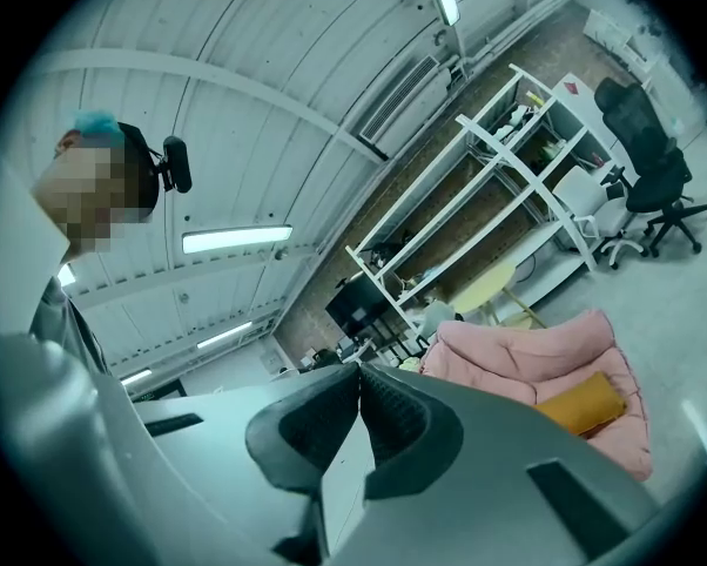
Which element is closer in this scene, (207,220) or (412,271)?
(207,220)

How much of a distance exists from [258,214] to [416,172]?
7.557ft

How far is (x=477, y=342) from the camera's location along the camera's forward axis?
0.691 m

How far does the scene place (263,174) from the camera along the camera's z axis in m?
1.699

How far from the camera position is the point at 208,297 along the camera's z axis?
270.6 cm

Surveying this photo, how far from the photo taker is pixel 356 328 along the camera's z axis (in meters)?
3.190

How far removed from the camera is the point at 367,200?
9.388 feet

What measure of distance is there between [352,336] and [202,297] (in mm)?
2795

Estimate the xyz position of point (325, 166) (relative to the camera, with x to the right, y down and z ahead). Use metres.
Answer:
(-0.388, -1.594, 2.168)

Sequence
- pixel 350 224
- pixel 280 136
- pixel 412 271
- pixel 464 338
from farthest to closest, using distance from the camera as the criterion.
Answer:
pixel 350 224 → pixel 412 271 → pixel 280 136 → pixel 464 338

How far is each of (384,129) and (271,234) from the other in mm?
1897

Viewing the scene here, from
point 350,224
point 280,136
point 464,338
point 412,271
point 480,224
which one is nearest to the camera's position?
point 464,338

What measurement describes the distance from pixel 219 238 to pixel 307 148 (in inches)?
54.95

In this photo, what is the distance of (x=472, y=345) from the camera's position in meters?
0.697

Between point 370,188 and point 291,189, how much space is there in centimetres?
122.6

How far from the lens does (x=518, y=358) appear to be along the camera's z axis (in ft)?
1.836

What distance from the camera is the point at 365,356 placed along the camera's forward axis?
349.7cm

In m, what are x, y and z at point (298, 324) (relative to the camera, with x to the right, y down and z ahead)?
(-1.541, 1.174, 4.866)

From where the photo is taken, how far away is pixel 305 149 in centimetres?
175.9

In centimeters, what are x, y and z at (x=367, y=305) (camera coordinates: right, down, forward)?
(22.3, 38.2, 294.5)

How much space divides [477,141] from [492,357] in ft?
8.533

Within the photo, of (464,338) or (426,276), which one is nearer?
(464,338)

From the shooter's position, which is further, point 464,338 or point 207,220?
point 207,220
